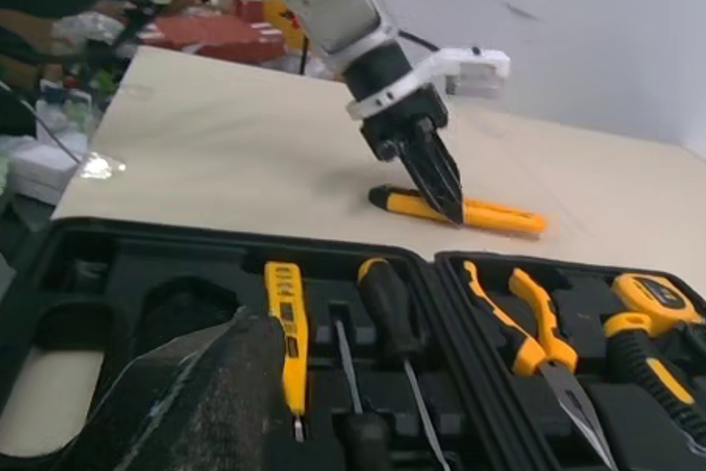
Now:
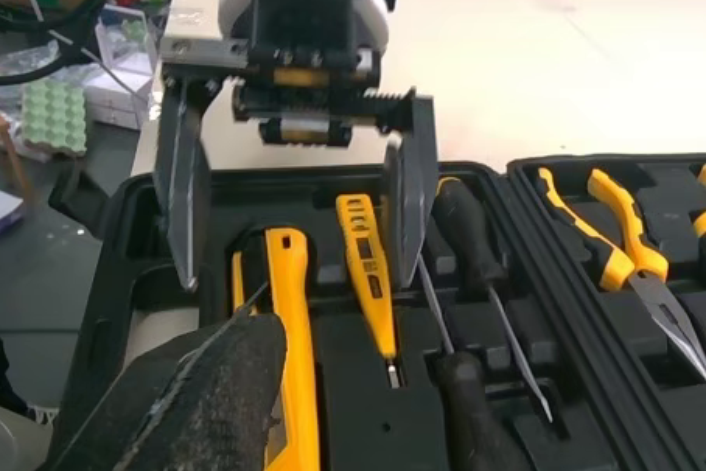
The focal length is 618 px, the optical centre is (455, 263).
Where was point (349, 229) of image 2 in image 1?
[274, 293]
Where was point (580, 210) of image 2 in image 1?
[499, 301]
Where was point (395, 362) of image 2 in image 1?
[303, 419]
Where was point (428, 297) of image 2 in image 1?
[343, 362]
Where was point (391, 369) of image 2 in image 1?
[297, 424]
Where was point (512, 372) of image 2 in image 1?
[419, 440]
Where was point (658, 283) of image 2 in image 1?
[566, 372]
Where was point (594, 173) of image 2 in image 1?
[516, 271]
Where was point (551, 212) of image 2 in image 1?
[472, 299]
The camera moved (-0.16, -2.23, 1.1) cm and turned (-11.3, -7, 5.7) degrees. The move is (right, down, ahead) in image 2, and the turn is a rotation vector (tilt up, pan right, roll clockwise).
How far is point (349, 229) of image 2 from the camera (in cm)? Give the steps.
Same point in image 1: (274, 293)
Lens distortion: small
With the camera's turn undone = (274, 293) rotated by (11.3, 7, -5.7) degrees = (350, 185)
Shift in y = 185 - 229 = -44 px
Pixels from centre = 185 - 263 = -78 px
Depth = (focal length * move down - pixels from centre * move ahead) / shift = (618 * (-2.23) - (-78) * 1.1) / (-44) = (-1378.14 - (-85.8)) / (-44) = -1292.34 / (-44) = 29.4 cm
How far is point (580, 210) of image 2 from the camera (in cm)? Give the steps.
Same point in image 1: (499, 301)
Lens distortion: small
With the camera's turn undone = (499, 301) rotated by (11.3, 7, -5.7) degrees = (574, 170)
Shift in y = 170 - 210 = -40 px
Pixels from centre = 170 - 263 = -93 px
Depth = (focal length * move down - pixels from centre * move ahead) / shift = (618 * (-2.23) - (-93) * 1.1) / (-40) = (-1378.14 - (-102.3)) / (-40) = -1275.84 / (-40) = 31.9 cm
